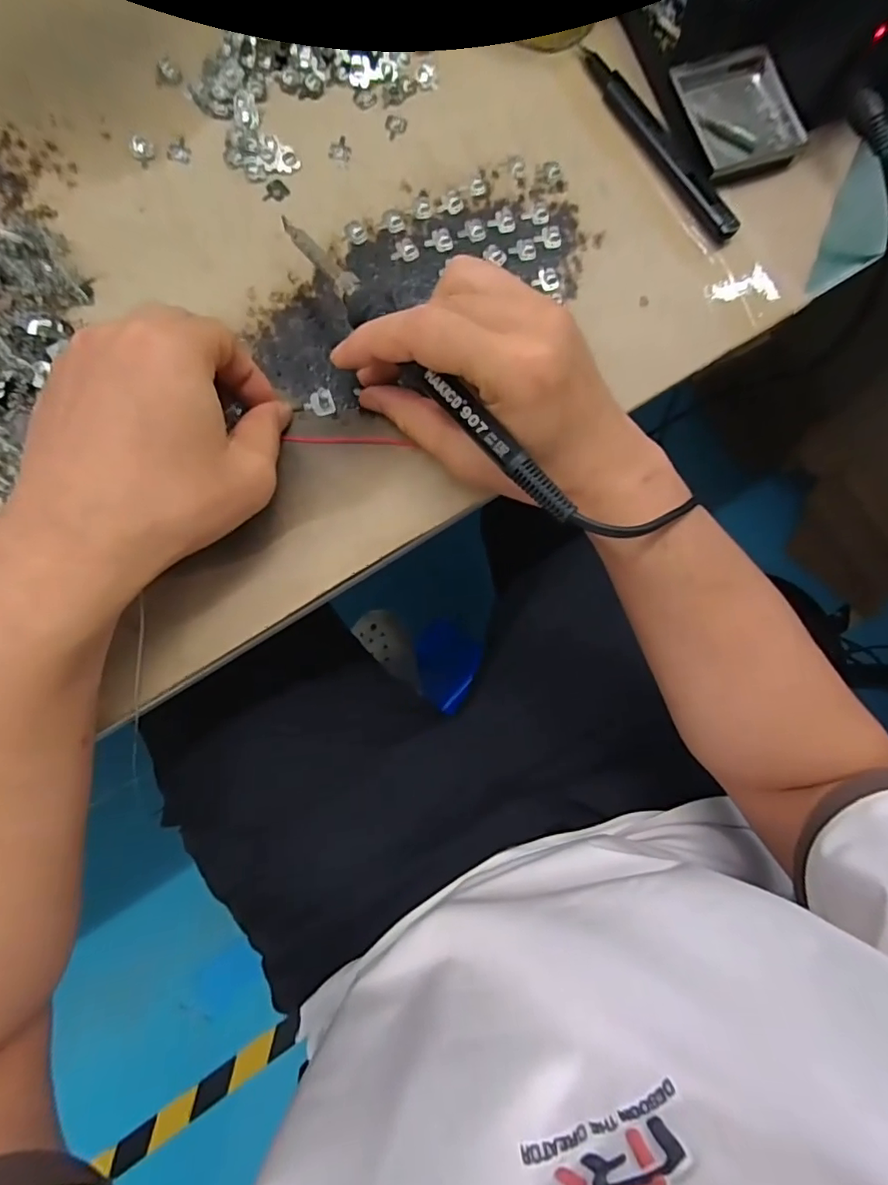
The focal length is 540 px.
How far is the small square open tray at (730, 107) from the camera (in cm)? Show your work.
Opposite edges: (717, 56), (765, 172)
True size ≈ 7.5 cm
Apparent size = √((765 - 717)² + (172 - 56)²) = 126 px
Depth = focal length × true size / apparent size = 540 × 7.5 / 126 = 32.1 cm
